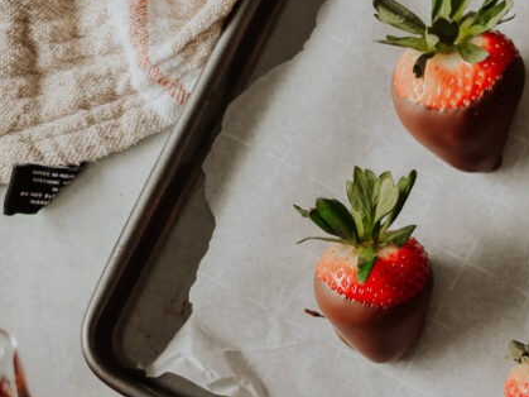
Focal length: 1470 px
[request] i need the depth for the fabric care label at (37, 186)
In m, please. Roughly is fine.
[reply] roughly 0.44 m
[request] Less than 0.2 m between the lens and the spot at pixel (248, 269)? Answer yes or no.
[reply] no
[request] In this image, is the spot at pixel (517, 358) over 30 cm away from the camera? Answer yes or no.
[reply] yes
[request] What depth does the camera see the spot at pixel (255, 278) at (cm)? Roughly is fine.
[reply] roughly 41 cm
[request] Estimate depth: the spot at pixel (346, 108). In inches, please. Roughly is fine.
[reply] roughly 16 in
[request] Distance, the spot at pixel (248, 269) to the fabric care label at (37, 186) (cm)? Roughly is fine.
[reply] roughly 7 cm
